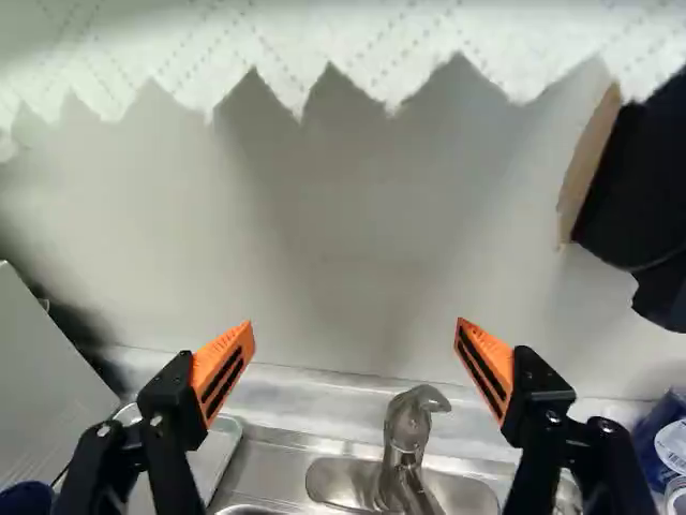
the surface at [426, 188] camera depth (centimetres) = 24.5
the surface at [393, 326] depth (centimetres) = 34.6
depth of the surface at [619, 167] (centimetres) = 19.5
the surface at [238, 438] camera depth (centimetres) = 40.1
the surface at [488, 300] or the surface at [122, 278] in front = surface at [488, 300]
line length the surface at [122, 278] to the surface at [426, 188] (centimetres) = 44.4
